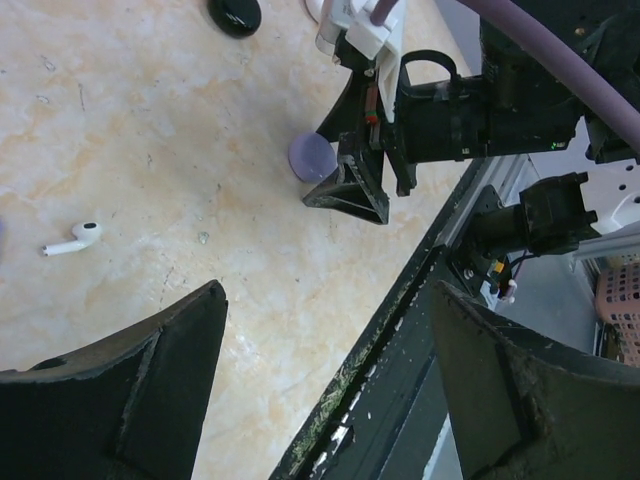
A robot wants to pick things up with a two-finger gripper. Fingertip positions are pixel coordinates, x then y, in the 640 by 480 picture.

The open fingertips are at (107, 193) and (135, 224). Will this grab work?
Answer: No

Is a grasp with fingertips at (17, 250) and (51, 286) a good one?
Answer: No

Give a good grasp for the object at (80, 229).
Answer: [[65, 220], [96, 253]]

